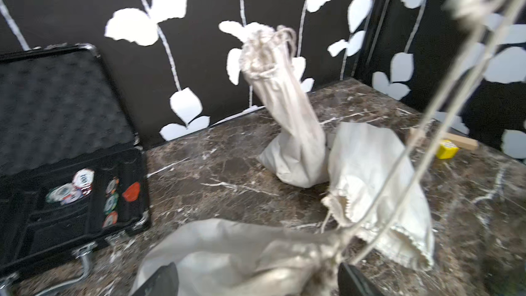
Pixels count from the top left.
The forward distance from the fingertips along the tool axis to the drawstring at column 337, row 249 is 0.017 m.
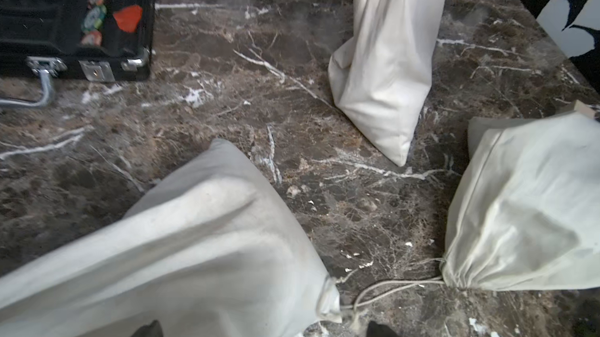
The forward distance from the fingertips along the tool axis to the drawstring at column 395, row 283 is 0.138 m.
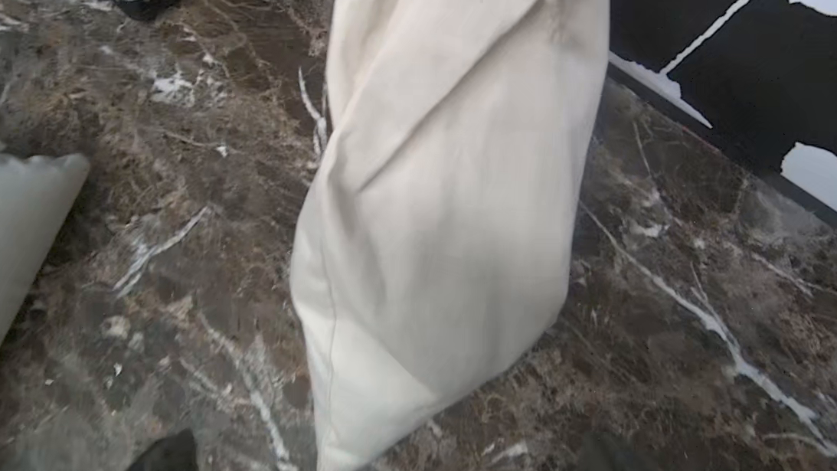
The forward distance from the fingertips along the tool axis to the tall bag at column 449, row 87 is 0.105 m.
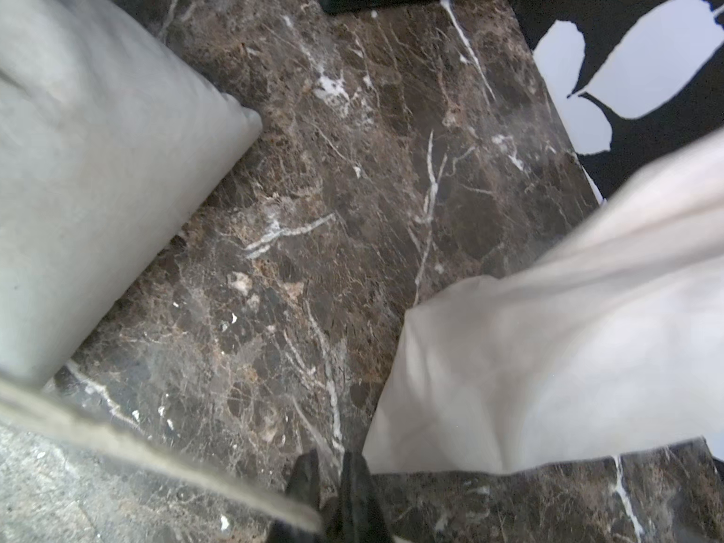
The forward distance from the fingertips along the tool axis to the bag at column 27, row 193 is 0.039 m.
